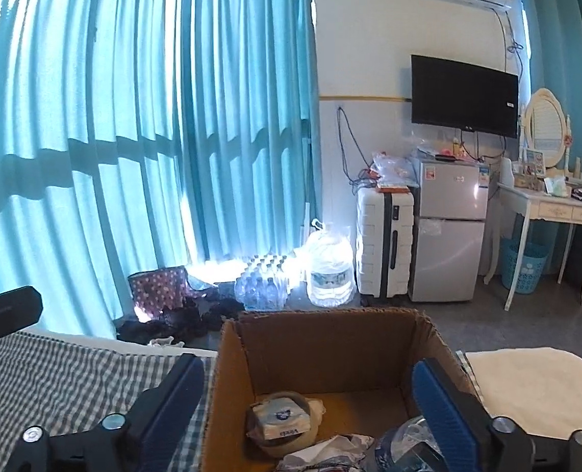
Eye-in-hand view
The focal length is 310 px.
What's the camera depth reading for the surface at (559, 304), in m? Number only. 1.46
Tell me the distance from the camera to the surface at (474, 266). (in m) Number only. 1.55
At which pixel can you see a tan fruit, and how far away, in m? can't see any tan fruit
Tell me the distance from the camera to the part-filled cardboard box near (326, 340). (in m) Number only. 0.35
